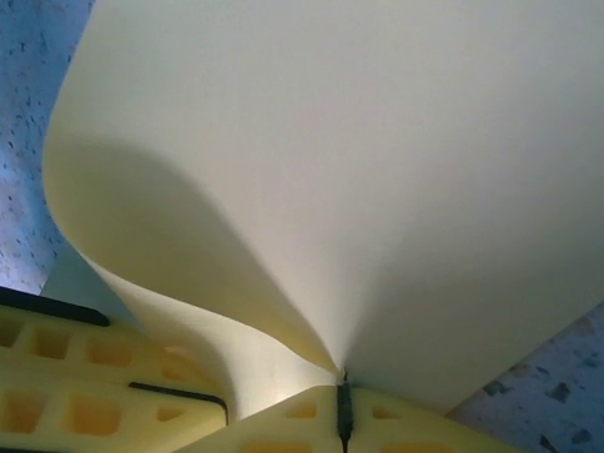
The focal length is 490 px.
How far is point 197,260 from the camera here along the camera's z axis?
0.347 ft

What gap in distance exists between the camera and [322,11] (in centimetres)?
7.1

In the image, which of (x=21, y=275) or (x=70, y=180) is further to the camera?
(x=21, y=275)

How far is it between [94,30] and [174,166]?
3.5 cm

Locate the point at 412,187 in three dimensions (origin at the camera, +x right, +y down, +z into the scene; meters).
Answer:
(0.016, -0.006, 0.070)

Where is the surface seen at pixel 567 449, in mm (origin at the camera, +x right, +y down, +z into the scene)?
(38, 32, 67)

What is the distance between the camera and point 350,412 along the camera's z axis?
7.7cm

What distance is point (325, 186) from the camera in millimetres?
80

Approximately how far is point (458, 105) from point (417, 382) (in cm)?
4.6

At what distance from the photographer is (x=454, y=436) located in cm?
6.9

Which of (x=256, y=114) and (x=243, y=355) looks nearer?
(x=256, y=114)

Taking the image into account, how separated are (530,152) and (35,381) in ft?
0.314

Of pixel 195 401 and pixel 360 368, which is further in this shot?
pixel 195 401

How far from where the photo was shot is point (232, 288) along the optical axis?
0.334 ft

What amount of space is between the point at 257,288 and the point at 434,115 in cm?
5.0

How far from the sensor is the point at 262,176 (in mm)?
88

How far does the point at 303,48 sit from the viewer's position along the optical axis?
7.5 cm
